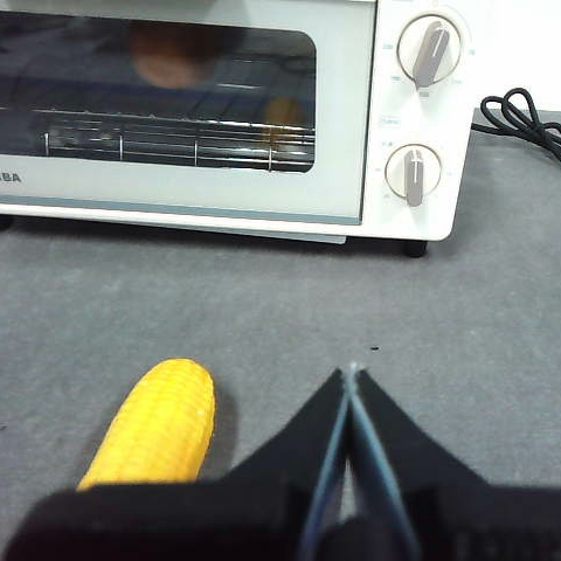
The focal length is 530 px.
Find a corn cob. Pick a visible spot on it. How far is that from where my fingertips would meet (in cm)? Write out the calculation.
Where the fingertips would meet: pixel (353, 380), depth ≈ 13.4 cm
Corn cob: pixel (158, 427), depth ≈ 20.6 cm
Forward = object depth − fingertip depth = 20.6 − 13.4 = 7.2 cm
Right of the fingertips ≈ -7.6 cm
Down from the fingertips ≈ 3.2 cm
Straight-line distance = √(forward² + right² + down²) = √(7.2² + (-7.6)² + 3.2²) = 10.9 cm
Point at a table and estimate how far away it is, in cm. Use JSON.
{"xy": [532, 304], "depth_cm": 36.7}
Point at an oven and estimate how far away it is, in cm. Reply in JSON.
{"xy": [347, 142], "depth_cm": 33.9}
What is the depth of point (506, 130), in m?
0.628
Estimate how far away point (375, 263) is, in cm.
39.8
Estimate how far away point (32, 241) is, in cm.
38.7
